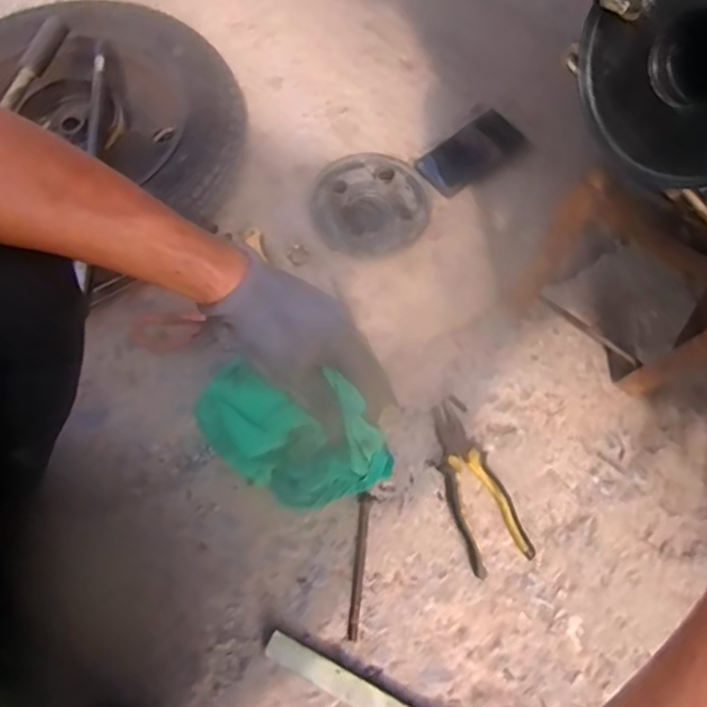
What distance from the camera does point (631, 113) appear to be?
1.245 feet

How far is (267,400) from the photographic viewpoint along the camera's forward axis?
0.462m

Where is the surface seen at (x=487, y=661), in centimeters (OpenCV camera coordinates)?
(14.5, 33.2, 66.3)

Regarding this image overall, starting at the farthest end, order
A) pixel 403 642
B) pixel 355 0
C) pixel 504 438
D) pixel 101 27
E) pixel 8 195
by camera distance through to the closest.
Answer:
pixel 355 0 → pixel 101 27 → pixel 504 438 → pixel 403 642 → pixel 8 195

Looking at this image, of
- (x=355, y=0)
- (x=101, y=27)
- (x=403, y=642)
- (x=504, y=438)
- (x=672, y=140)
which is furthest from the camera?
(x=355, y=0)

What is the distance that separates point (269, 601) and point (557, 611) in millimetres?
317

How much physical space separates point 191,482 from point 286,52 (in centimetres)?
67.8

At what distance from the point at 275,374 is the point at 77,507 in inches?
16.90

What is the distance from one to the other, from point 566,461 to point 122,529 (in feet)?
1.738

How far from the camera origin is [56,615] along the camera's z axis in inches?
26.06

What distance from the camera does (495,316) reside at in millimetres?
780

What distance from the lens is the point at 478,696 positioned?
0.654m

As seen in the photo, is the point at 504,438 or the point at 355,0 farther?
the point at 355,0

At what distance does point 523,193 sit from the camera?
851 millimetres

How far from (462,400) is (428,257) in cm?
20.9

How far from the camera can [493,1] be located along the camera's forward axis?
0.990 m

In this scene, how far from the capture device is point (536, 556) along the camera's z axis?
698 mm

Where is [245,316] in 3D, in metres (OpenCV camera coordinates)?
(-0.072, -0.025, 0.398)

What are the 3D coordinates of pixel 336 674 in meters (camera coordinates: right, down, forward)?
(-0.017, 0.331, 0.635)

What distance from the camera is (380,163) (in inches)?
33.20

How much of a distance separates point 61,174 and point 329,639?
20.95 inches

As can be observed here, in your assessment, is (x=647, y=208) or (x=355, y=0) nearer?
(x=647, y=208)

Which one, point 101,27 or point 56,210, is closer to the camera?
point 56,210
